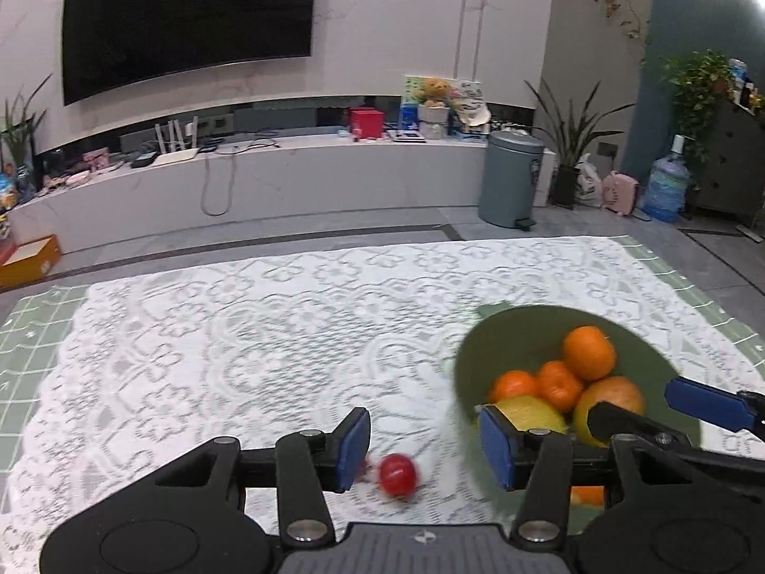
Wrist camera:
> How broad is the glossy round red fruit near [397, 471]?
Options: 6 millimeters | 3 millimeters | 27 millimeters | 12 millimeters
27 millimeters
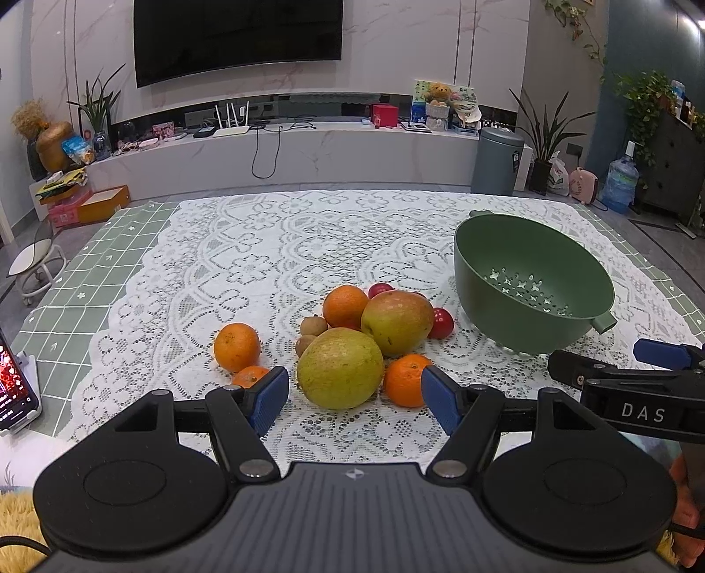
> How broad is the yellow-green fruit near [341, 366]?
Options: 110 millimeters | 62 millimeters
62 millimeters
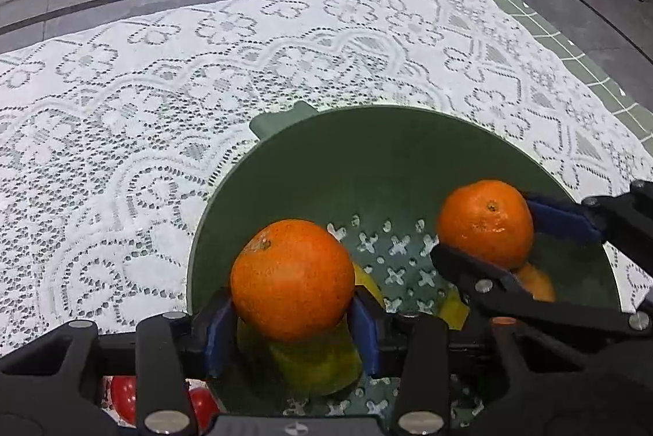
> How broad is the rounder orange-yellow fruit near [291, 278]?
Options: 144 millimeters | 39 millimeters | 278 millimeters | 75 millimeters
39 millimeters
